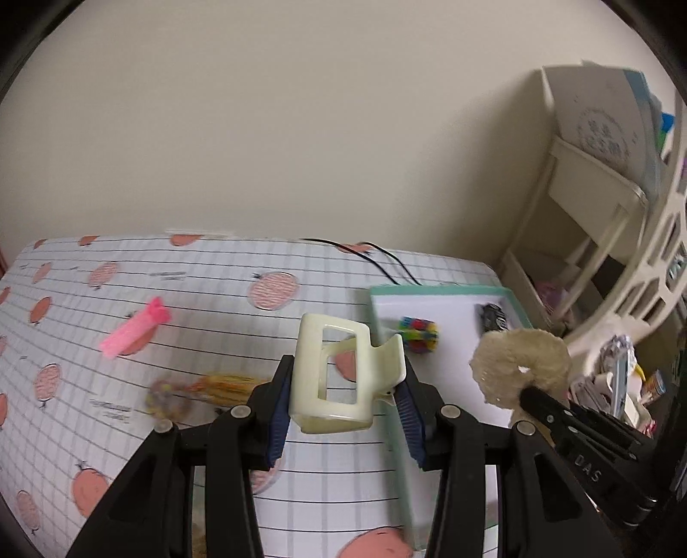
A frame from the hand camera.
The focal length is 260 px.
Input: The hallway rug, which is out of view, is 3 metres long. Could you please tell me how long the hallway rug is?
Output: The hallway rug is 3 metres long.
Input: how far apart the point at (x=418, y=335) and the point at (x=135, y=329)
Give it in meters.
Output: ~0.327m
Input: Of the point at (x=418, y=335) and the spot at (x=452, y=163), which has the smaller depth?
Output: The point at (x=418, y=335)
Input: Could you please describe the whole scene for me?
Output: A black gripper is at the bottom of the view, with a cream-coloured, open-framed object between its jaws. Beyond it is a table with a white grid-patterned covering decorated with reddish fruit-like shapes, on which there are a bright pink item, a few other small things and a white board with a green edge. A plain pale wall is behind the table, and a white rack holding various items stands on the right.
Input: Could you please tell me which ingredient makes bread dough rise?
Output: Usually yeast.
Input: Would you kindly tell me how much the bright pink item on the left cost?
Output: I'm sorry, but I can't tell its price from the photo.
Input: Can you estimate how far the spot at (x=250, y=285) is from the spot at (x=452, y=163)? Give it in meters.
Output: ~0.376m
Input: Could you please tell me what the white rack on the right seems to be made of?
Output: It seems to be made of plastic.
